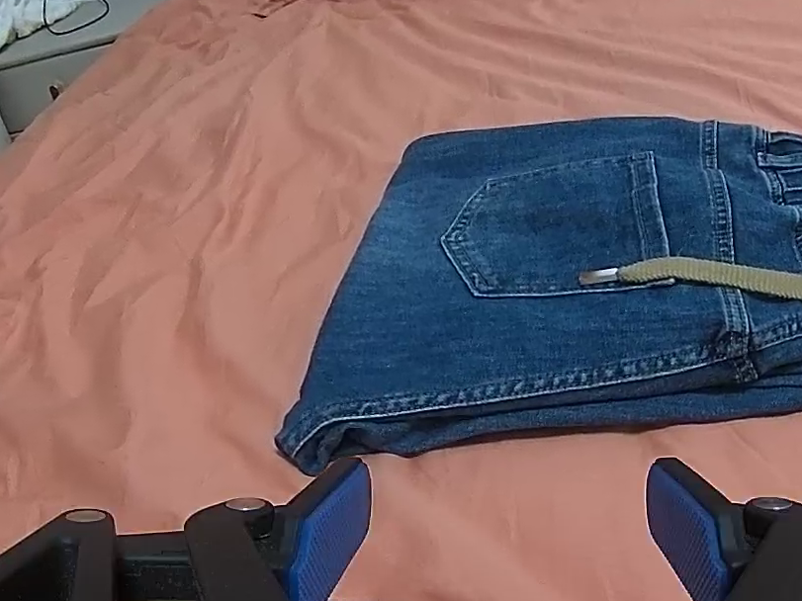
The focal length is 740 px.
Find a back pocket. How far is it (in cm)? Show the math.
Position in the image: (523, 235)
Endpoints: (444, 248), (661, 216)
Size in pixels = sqrt((661 - 444)^2 + (248 - 216)^2) = 219 px
Real size ≈ 12.4 cm
Depth = focal length * real size / size in pixels = 740 * 12.4 / 219 = 41.9 cm
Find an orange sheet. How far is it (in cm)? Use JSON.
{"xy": [100, 324], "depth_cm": 44.5}
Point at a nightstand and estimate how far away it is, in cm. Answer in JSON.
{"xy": [29, 74], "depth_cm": 109.4}
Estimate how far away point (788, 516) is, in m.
0.097
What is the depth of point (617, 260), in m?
0.398
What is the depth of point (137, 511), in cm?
34.1
